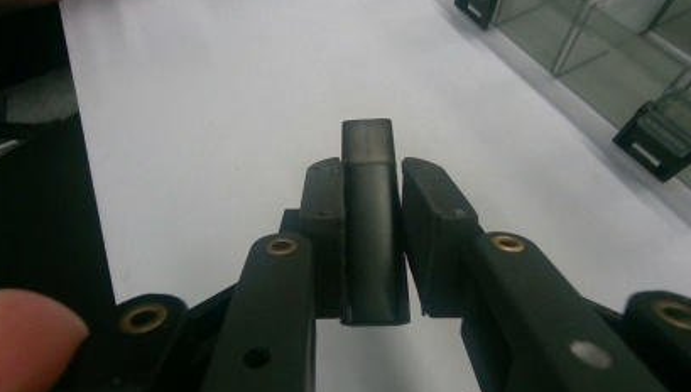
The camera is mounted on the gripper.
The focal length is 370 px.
What's the distance from my viewpoint to the small dark rectangular block seen at 367,142? Use a full sentence.
The distance between the camera and the small dark rectangular block seen at 367,142 comes out to 0.12 m.
The surface at 218,49 nearer to the lens than the box seen at 578,46? Answer yes or no.
no
So how far away from us is the surface at 603,38 in this picture? Use a full sentence.
From the lens, the surface at 603,38 is about 0.15 m away.
The surface at 489,54 is how far from the camera? Use a full sentence.
Seen from the camera, the surface at 489,54 lies at a depth of 0.20 m.
Depth to the surface at 631,43, please. Use a full sentence.
The surface at 631,43 is at a depth of 0.14 m.
